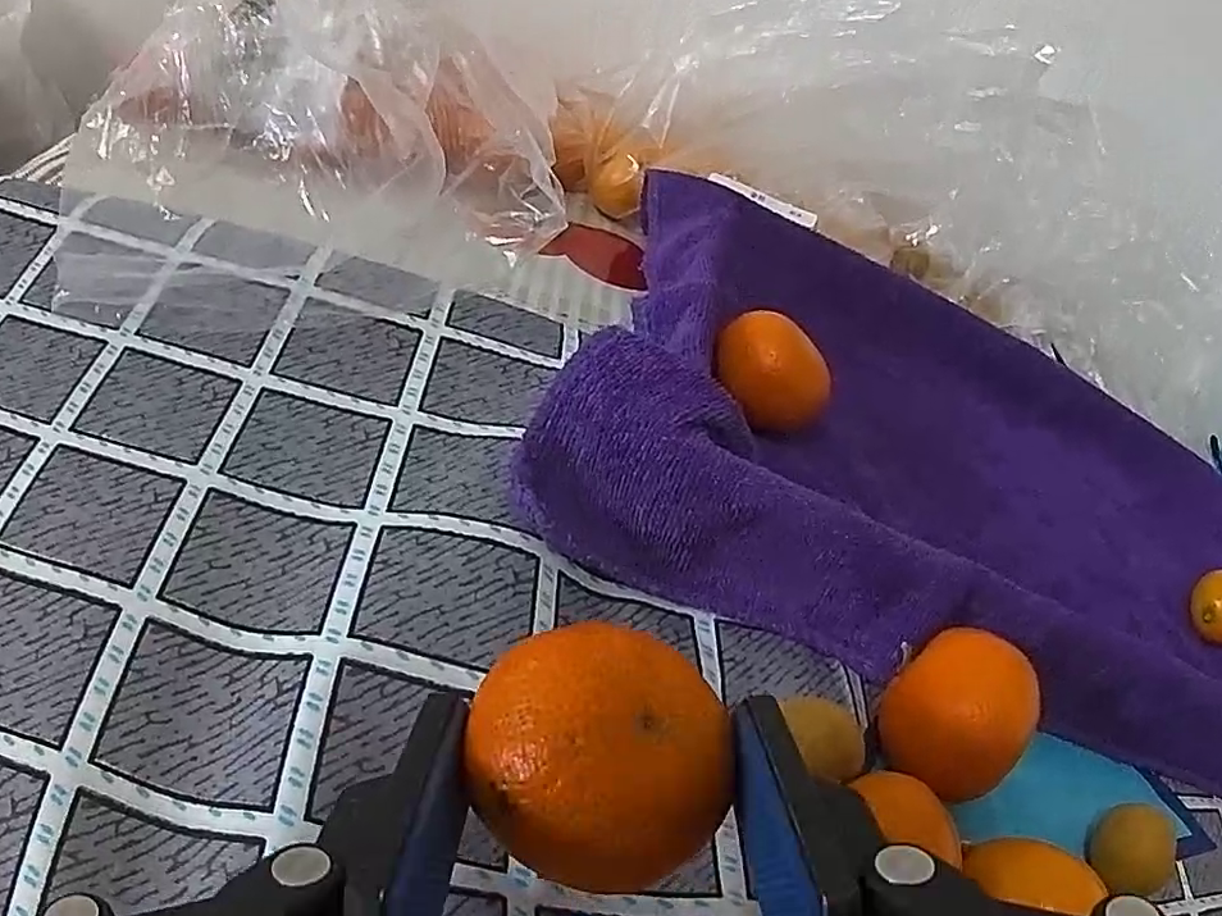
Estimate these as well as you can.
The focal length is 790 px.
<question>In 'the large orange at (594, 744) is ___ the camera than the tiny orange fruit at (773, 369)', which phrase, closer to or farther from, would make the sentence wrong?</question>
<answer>Farther from</answer>
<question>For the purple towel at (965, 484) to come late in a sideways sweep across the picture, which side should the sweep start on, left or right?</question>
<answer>Left</answer>
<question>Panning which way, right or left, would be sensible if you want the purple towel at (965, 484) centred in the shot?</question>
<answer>Right</answer>
